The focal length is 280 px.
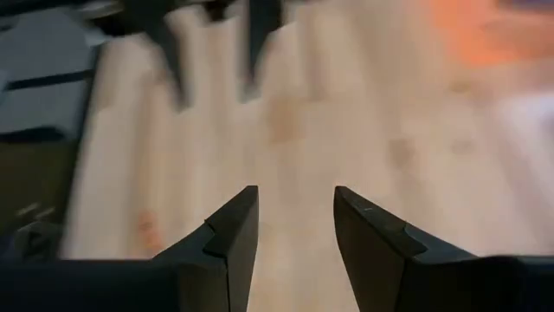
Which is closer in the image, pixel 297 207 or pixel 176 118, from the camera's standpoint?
pixel 297 207

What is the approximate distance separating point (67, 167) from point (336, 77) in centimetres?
35.3

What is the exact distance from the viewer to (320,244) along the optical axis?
10.92 inches

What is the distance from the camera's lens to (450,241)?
0.265 metres

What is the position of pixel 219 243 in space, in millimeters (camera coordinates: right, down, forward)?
(-13, 20, 64)

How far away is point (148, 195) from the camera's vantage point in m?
0.319

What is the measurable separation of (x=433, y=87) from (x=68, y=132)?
465 mm

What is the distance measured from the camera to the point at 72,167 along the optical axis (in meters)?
0.345

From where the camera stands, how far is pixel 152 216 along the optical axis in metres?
0.308

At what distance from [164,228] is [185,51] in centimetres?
25.0

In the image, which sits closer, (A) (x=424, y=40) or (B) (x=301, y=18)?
(A) (x=424, y=40)

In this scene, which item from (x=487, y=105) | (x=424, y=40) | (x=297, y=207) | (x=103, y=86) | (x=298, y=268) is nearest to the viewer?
(x=298, y=268)

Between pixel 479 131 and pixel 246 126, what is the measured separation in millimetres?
262

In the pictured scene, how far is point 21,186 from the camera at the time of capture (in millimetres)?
341

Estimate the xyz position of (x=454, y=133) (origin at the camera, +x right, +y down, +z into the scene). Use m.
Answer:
(0.197, -0.023, 0.309)

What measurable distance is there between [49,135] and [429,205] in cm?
46.7

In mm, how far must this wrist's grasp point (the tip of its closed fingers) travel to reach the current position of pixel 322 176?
201

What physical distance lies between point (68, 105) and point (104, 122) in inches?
2.76

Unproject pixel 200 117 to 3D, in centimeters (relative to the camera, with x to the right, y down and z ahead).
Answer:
(-9.4, -4.7, 35.5)

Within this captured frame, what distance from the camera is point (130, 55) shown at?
415mm

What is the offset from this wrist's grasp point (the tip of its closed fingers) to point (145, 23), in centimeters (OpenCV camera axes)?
(-8.9, -9.7, 6.0)

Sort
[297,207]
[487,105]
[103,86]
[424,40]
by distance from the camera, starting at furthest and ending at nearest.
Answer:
[103,86] → [424,40] → [487,105] → [297,207]

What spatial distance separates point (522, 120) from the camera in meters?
0.307

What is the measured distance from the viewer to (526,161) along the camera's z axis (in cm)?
28.8

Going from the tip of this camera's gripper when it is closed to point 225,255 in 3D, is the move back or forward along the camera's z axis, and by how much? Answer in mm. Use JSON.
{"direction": "back", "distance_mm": 51}

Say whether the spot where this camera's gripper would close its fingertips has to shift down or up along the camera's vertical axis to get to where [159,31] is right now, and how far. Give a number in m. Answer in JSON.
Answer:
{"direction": "up", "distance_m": 0.095}
